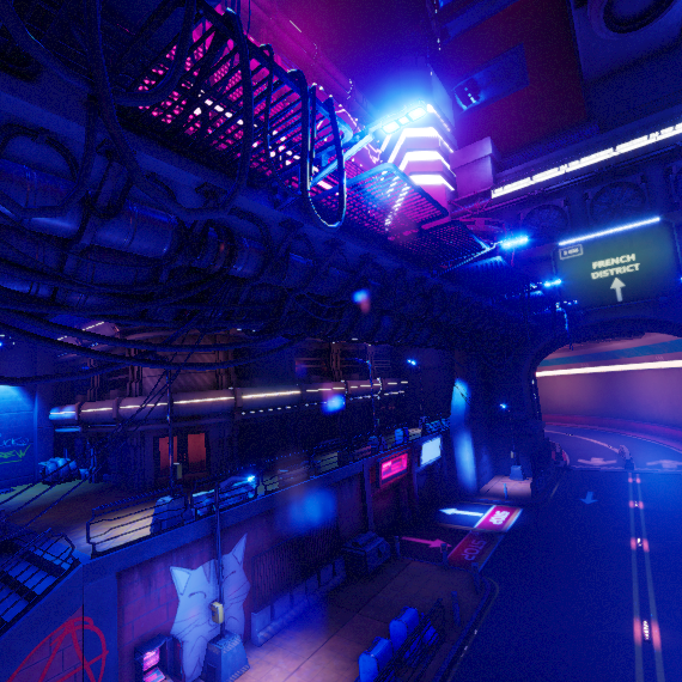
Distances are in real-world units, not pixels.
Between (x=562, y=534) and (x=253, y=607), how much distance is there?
16.2 metres

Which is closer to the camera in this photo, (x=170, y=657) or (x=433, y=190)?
(x=170, y=657)

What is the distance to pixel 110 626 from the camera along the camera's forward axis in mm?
10130

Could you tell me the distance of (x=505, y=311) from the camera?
72.9ft

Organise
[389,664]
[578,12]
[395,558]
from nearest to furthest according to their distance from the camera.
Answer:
[389,664] → [395,558] → [578,12]

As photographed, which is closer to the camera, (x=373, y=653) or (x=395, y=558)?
(x=373, y=653)

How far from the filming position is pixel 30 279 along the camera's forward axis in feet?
19.2

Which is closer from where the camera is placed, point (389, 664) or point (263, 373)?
point (389, 664)

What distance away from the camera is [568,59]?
1532 inches

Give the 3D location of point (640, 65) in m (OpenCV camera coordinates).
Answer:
(28.51, -26.19, 35.82)

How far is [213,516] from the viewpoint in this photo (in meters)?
12.9

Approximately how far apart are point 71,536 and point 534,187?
3801cm

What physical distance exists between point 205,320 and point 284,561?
11287 mm

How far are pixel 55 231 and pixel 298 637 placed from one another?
14.5 metres

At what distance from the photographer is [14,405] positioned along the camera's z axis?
80.4 ft

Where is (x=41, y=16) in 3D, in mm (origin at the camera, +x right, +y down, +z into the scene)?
(-7992, -8672, 10443)

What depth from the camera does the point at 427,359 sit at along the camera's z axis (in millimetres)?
35349

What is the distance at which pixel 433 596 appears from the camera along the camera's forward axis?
49.6 feet

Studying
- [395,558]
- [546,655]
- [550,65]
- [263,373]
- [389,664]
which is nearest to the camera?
[389,664]

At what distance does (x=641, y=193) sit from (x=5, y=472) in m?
48.3

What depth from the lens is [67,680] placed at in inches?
367

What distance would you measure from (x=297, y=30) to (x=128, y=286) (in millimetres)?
32749

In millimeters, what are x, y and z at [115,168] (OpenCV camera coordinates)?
(-3127, -2400, 5402)
